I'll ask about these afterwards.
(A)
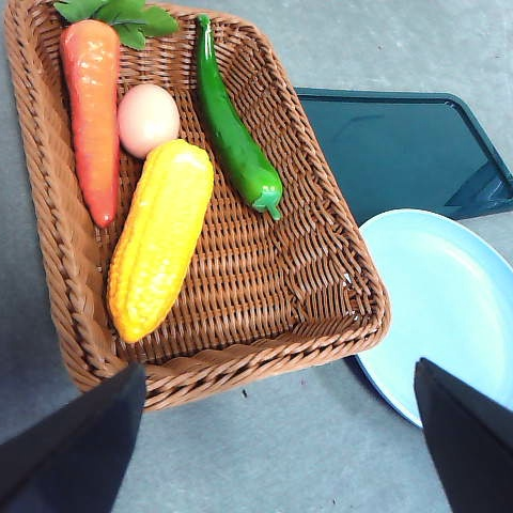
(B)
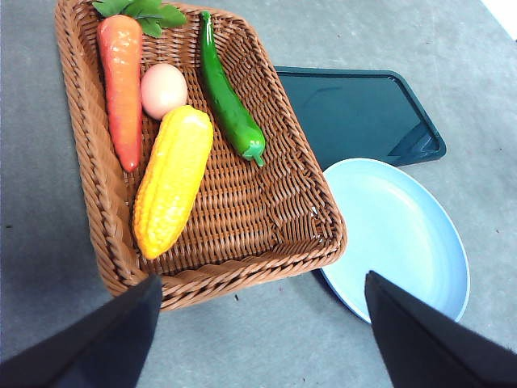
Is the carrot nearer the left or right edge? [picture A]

left

